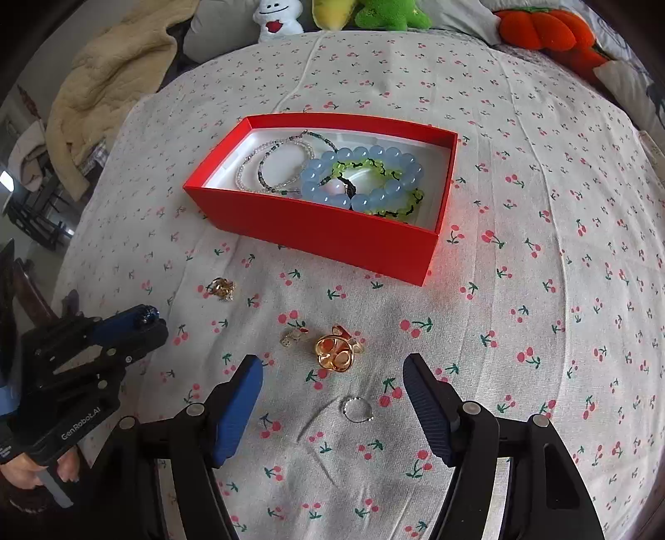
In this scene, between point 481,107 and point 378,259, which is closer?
point 378,259

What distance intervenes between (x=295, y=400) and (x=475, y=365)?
0.108 metres

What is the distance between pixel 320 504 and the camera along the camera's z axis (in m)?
0.110

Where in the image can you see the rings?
(338,353)

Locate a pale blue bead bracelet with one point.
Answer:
(362, 175)

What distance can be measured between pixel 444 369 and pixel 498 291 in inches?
2.44

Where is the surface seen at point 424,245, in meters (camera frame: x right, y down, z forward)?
(0.042, -0.022, 0.114)

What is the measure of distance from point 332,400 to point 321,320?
0.163 feet

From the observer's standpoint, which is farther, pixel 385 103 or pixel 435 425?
pixel 385 103

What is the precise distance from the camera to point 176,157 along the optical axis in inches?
10.33

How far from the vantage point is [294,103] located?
244 mm

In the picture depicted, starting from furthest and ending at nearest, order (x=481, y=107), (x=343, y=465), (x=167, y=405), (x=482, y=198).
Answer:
(x=481, y=107), (x=482, y=198), (x=167, y=405), (x=343, y=465)

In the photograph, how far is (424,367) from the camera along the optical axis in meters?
0.094

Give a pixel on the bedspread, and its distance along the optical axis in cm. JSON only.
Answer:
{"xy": [540, 207], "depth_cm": 15.4}

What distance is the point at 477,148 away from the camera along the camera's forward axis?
0.592ft

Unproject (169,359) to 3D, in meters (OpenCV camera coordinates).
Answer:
(-0.127, 0.052, 0.163)

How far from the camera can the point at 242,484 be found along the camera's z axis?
0.119 m

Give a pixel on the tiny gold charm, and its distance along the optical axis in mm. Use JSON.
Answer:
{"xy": [291, 335], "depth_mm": 159}

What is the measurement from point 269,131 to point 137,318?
0.185 m

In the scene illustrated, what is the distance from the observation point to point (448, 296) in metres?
0.145

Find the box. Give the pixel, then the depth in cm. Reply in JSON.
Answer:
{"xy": [333, 228], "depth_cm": 13.4}

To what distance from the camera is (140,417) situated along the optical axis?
144 millimetres
